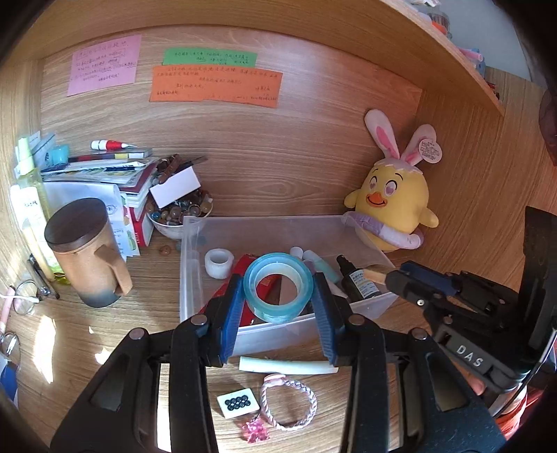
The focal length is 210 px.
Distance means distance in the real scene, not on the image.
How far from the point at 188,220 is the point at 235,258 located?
0.099 meters

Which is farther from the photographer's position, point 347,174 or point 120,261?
point 347,174

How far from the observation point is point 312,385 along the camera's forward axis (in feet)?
0.590

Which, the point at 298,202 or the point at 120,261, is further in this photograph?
the point at 298,202

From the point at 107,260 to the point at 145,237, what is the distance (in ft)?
0.418

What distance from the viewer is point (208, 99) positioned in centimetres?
28.0

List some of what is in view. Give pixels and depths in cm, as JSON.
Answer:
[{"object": "tape", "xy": [277, 286], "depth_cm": 26.5}, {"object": "worktop", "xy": [115, 335], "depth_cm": 17.0}]

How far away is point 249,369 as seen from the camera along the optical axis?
6.97 inches

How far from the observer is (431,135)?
0.324m

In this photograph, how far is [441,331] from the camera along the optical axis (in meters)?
0.087

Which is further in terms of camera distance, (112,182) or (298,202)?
(298,202)

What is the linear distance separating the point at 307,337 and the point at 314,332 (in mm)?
14

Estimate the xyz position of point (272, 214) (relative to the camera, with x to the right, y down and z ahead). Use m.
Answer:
(-0.012, -0.023, 0.437)

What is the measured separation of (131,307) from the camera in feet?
0.677

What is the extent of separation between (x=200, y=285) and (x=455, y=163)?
484 millimetres

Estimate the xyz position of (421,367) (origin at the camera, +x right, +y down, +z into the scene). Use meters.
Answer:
(0.046, 0.045, 0.045)

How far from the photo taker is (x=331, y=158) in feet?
1.309

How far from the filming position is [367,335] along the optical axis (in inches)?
2.49
